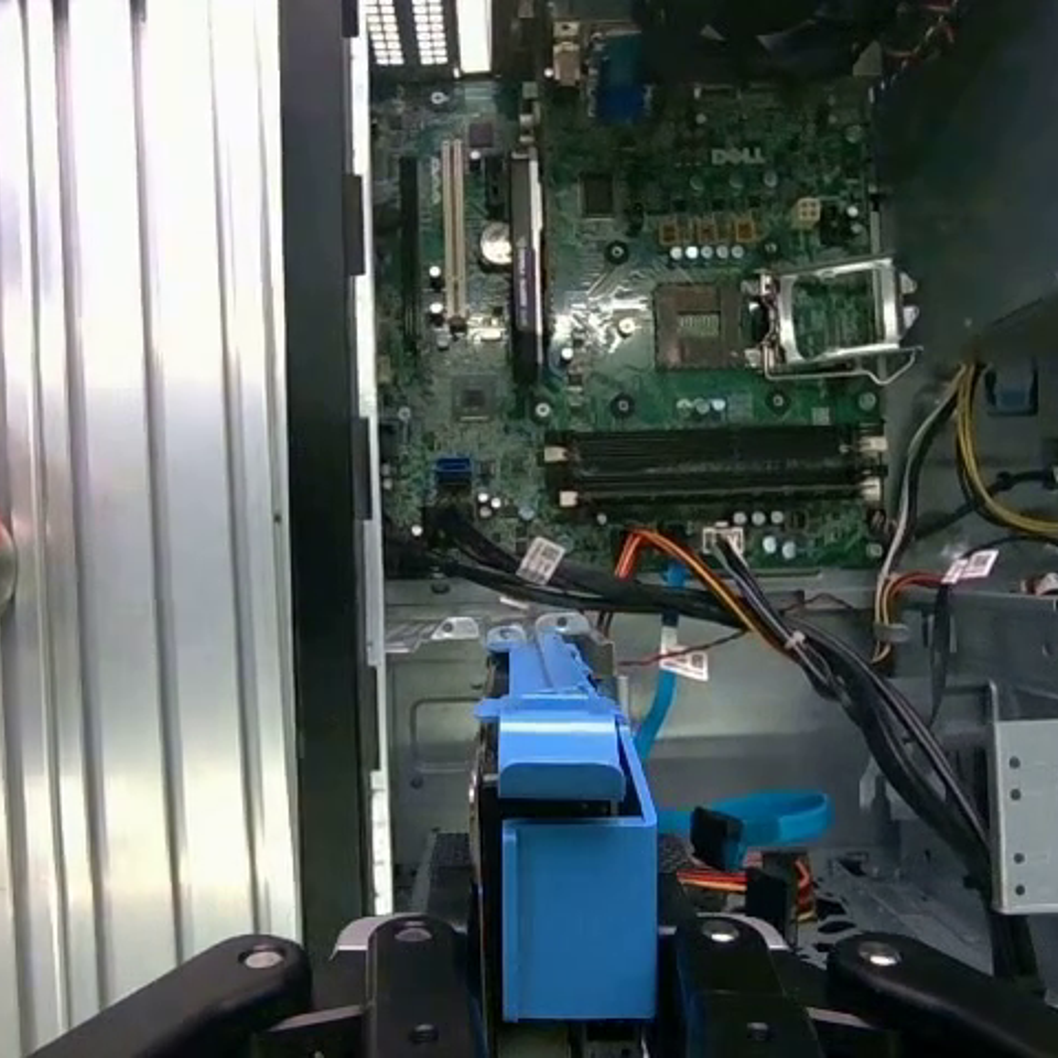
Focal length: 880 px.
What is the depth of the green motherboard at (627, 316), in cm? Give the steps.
Physical size ≈ 19.8 cm
Edge pixels: (627, 117), (627, 521)
Size in the image = 521 - 117 = 404 px
Distance from the camera = focal length * physical size / size in the image = 880 * 19.8 / 404 = 43.1 cm
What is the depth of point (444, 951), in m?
0.109
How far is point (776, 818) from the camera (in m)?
0.246
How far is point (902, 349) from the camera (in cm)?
39.6
